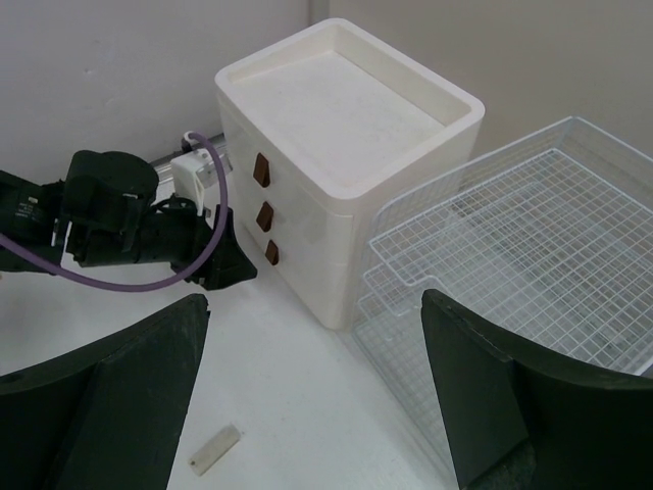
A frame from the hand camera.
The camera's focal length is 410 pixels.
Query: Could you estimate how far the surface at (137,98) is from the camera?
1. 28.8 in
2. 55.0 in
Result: 1. 28.8 in
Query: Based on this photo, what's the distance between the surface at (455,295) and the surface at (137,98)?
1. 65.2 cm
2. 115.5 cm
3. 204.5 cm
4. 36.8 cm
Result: 1. 65.2 cm
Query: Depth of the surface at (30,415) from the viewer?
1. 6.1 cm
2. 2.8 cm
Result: 1. 6.1 cm
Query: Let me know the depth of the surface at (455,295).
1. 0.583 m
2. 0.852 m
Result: 1. 0.583 m
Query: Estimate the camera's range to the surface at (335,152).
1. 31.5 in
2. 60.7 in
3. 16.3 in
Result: 3. 16.3 in
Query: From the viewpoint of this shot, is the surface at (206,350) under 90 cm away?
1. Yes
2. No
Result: 1. Yes
